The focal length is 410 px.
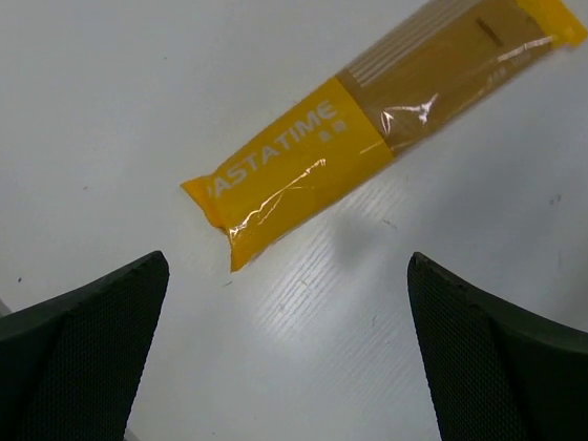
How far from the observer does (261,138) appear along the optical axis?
33.0 centimetres

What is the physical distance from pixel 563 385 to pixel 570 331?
0.03m

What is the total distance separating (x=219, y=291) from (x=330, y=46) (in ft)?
0.74

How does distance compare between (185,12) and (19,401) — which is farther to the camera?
(185,12)

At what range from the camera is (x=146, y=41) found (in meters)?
0.38

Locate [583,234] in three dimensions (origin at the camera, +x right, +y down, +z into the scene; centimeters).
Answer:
(20.9, 1.0, 29.2)

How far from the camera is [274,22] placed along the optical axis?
346 millimetres

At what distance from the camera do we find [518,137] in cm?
30.1

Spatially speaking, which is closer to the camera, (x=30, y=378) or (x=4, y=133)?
(x=30, y=378)

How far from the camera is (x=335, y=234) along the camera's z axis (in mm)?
337

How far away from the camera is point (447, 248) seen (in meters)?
0.32

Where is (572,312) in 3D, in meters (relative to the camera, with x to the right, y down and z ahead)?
(0.203, 0.067, 0.294)

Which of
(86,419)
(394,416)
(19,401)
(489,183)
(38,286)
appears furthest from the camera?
(38,286)

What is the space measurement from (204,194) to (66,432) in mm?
254

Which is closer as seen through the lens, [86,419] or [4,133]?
[86,419]

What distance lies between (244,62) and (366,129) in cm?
13.0

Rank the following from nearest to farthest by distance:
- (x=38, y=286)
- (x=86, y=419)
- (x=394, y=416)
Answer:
(x=86, y=419) < (x=394, y=416) < (x=38, y=286)

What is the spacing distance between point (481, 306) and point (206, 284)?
30.0cm

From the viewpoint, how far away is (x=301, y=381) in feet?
1.14

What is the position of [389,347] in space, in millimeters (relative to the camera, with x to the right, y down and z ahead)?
(76, 101, 328)

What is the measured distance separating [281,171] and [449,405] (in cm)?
22.7

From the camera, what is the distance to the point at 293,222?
0.32 m

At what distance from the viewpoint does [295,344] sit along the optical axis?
0.35 m
